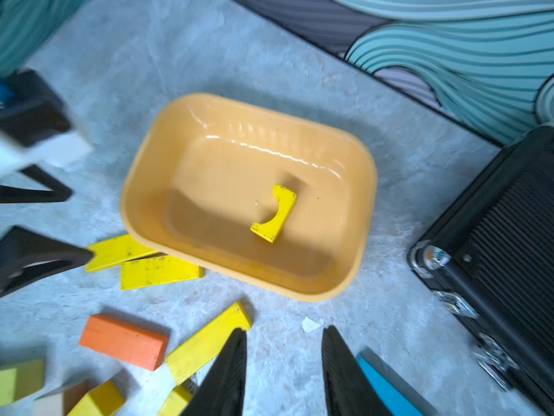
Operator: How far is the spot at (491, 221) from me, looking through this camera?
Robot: 22.1 cm.
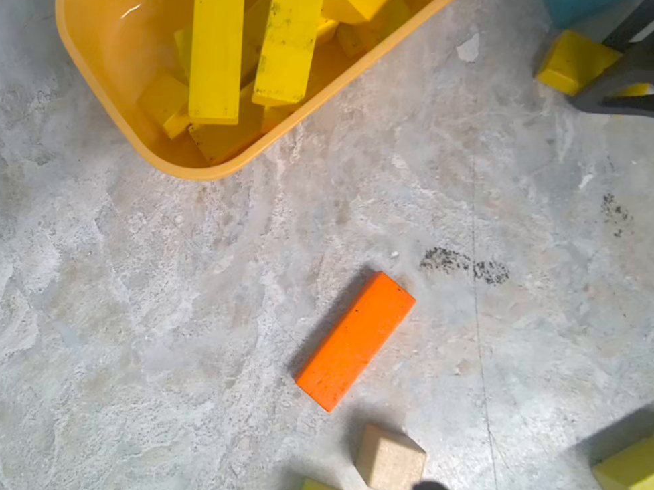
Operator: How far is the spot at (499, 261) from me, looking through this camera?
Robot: 34.3 cm.
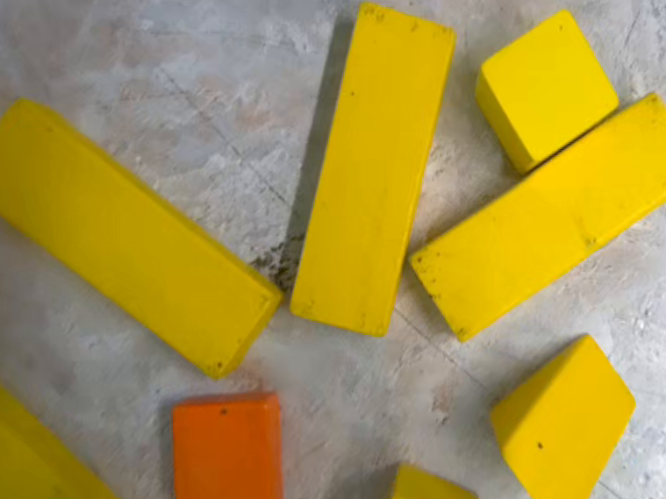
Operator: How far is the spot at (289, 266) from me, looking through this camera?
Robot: 20.0 cm.
